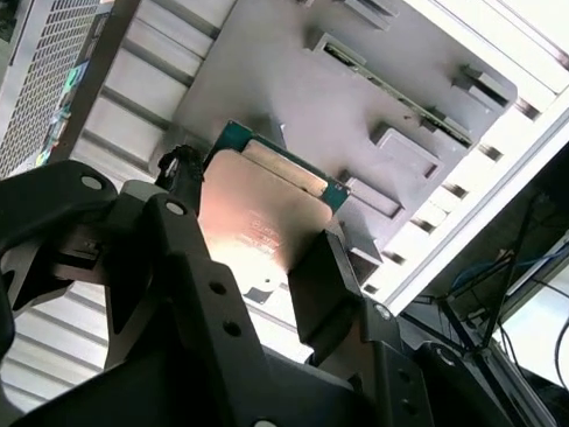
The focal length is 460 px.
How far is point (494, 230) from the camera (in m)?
1.346
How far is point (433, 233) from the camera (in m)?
0.417
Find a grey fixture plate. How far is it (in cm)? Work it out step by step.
Location: (267, 67)
Edges: (226, 22), (458, 162)
Size in the image = sqrt((458 - 226)**2 + (162 - 22)**2) = 271 px
Real size ~ 21.5 cm
Depth = focal length * real size / size in the image = 460 * 21.5 / 271 = 36.5 cm
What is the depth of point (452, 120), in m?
0.335
